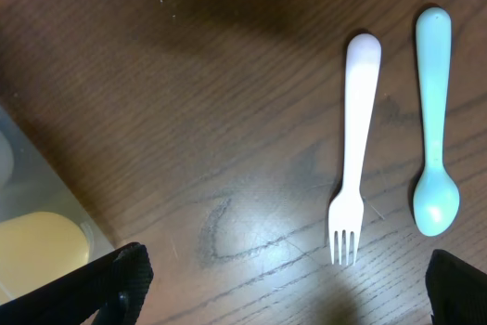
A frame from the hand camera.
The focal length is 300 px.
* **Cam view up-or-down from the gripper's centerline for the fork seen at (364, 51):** Up.
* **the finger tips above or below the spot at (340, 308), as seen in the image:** Above.
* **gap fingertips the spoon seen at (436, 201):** 15.9 centimeters.
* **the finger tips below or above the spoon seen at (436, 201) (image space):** Below.
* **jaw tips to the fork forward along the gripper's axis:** 12.9 centimeters.
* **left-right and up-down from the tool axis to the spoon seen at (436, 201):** Right: 10.7 centimeters, then down: 4.2 centimeters.
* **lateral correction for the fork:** Right.
